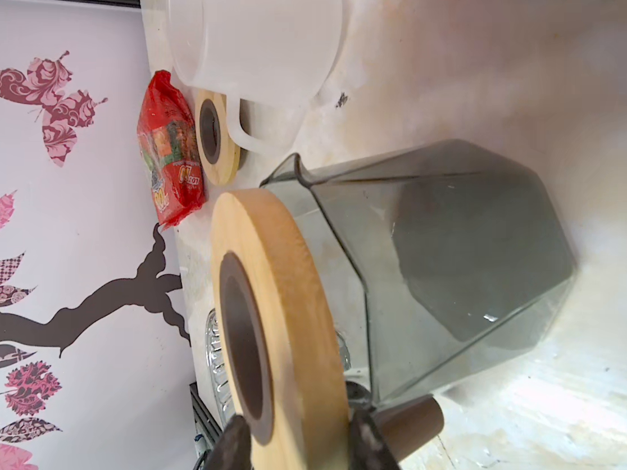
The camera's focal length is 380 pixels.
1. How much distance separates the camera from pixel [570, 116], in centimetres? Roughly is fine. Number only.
14
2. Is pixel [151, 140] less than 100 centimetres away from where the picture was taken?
Yep
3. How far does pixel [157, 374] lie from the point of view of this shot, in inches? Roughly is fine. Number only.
30
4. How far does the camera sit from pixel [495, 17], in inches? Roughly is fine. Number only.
6
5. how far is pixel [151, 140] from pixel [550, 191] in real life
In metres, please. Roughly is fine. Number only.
0.47
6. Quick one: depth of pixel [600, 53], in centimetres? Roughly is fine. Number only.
13
